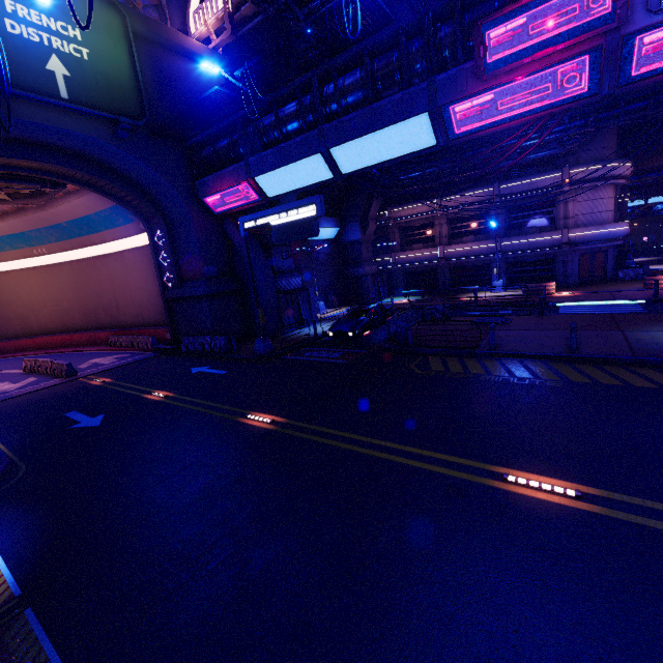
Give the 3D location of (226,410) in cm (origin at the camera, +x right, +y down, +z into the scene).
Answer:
(-365, 275, 1152)

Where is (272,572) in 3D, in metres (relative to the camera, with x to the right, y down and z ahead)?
(-0.89, 3.68, 5.07)

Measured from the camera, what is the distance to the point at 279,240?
15.9 metres

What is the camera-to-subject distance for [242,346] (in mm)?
20812

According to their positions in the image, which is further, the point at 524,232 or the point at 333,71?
the point at 524,232

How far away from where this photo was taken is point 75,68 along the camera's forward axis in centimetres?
1512

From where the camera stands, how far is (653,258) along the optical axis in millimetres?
41719

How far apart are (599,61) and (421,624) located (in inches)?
570

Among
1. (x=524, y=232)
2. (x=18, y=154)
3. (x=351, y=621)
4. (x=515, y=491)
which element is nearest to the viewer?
(x=351, y=621)

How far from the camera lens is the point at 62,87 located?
14.8 metres

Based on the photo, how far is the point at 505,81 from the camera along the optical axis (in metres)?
10.7

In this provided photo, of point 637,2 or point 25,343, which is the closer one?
point 637,2

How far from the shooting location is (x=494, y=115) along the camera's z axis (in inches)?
462

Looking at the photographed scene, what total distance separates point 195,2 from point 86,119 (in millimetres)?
12843

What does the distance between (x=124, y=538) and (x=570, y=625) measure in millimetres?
7037

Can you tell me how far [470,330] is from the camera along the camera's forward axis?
17344 mm

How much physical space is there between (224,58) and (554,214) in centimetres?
2746

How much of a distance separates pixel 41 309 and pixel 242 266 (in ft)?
75.0

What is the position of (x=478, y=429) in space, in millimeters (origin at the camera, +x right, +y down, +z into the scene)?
(3665, 2448, 8289)

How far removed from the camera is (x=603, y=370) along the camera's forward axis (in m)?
10.8

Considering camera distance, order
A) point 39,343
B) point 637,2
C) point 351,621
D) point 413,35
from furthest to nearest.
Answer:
point 39,343 → point 413,35 → point 637,2 → point 351,621

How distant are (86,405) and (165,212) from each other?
13166 mm

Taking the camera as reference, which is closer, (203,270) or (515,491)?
(515,491)
